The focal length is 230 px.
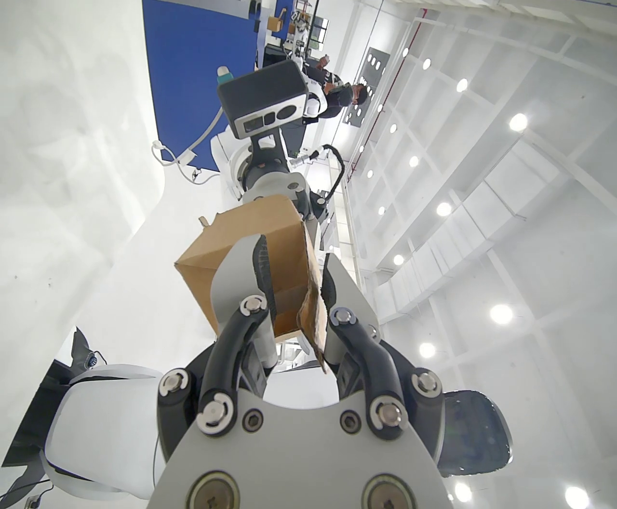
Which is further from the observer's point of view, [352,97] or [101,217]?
[352,97]

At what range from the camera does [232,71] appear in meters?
0.81

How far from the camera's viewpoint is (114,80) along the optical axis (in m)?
0.33

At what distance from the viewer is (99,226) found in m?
0.37

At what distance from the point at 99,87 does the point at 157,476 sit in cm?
61.8

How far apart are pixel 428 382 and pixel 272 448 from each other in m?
0.05

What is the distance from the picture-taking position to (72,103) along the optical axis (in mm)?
265

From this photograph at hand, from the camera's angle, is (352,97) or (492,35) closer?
(352,97)

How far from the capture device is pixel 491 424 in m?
0.41

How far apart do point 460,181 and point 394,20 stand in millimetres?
5199

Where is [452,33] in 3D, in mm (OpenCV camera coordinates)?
(3683, -5505, 5045)

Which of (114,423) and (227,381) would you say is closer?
(227,381)

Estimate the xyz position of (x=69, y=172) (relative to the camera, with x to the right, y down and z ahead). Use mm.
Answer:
(-309, -118, 287)

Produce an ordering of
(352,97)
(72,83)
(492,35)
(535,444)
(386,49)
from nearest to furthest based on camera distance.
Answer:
(72,83) < (352,97) < (535,444) < (492,35) < (386,49)

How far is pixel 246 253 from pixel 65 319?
0.40 m

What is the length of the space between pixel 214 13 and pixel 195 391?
109.1 centimetres

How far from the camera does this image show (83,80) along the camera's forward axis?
271mm

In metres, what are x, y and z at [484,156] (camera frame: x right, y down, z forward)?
(3.696, -2.091, 4.424)

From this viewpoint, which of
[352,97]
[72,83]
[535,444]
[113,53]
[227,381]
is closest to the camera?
[227,381]

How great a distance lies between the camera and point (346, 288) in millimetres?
109

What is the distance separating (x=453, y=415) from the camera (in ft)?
1.55

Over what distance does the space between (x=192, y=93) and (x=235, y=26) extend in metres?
0.29

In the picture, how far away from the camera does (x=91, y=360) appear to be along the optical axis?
0.89m
